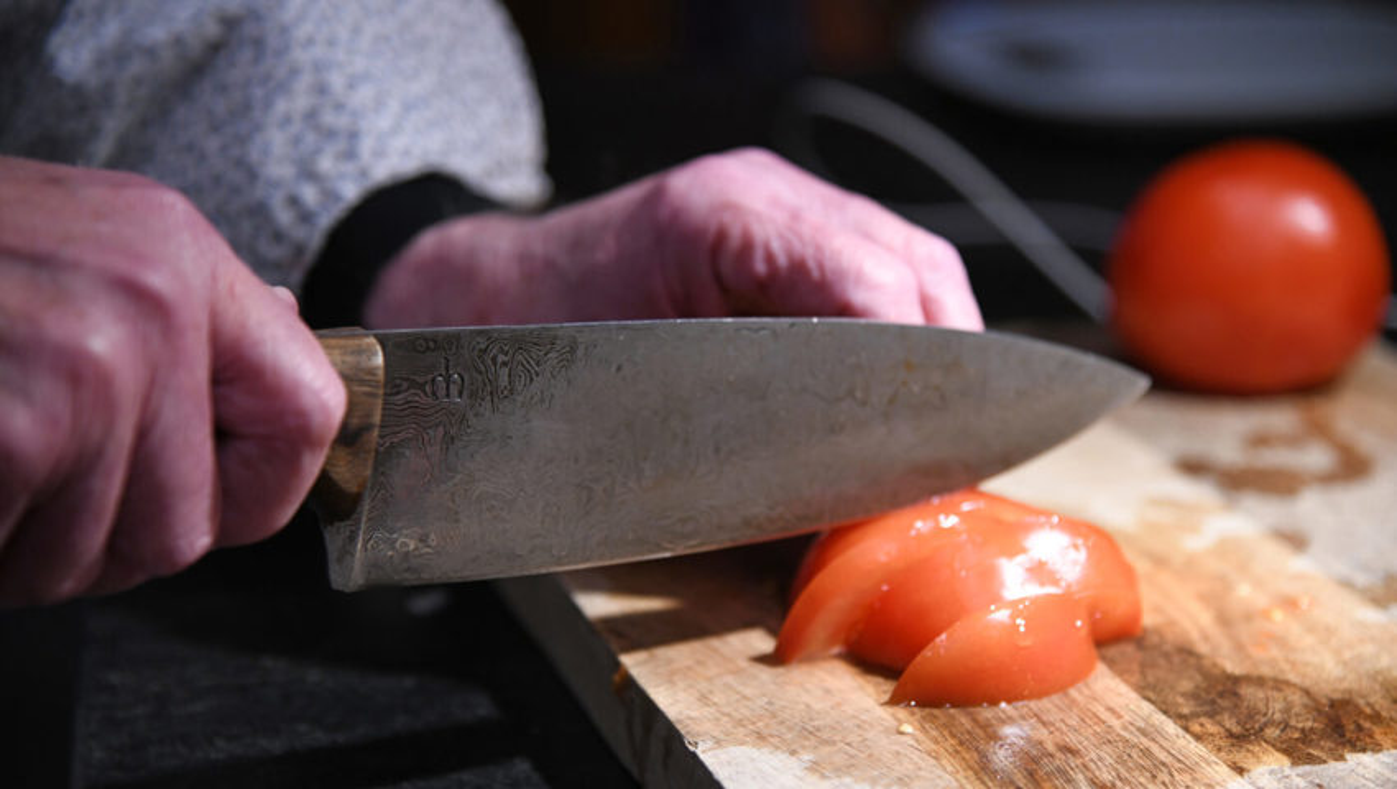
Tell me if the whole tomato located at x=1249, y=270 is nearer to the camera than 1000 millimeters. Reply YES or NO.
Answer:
YES
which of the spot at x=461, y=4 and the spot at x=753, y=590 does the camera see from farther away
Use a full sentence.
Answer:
In terms of distance to the camera, between the spot at x=461, y=4 and the spot at x=753, y=590 the larger belongs to the spot at x=461, y=4.
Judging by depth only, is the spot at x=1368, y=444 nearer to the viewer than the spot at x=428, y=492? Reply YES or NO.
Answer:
NO
